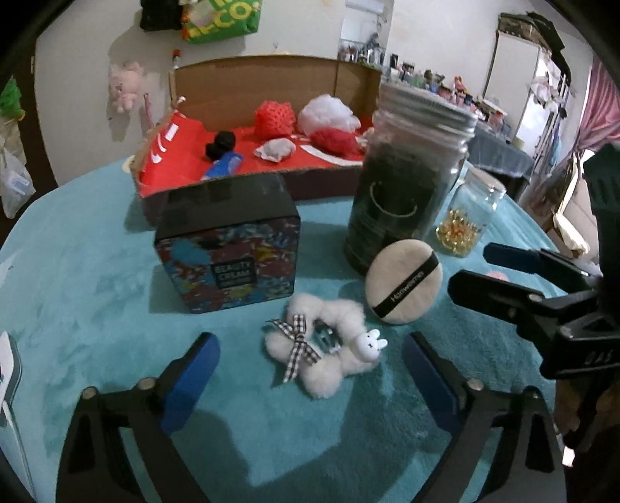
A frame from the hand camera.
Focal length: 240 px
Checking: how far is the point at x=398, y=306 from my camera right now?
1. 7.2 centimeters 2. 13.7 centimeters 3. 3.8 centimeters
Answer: 2.
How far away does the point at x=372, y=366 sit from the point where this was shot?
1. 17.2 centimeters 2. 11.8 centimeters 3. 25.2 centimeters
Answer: 2.
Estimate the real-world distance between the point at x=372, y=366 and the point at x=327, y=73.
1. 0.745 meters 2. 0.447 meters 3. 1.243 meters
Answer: 2.
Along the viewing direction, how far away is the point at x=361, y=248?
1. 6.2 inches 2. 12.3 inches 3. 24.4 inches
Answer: 1.
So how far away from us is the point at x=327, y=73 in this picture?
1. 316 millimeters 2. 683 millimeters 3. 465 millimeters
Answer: 1.
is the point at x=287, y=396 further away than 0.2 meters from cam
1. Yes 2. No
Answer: 2.
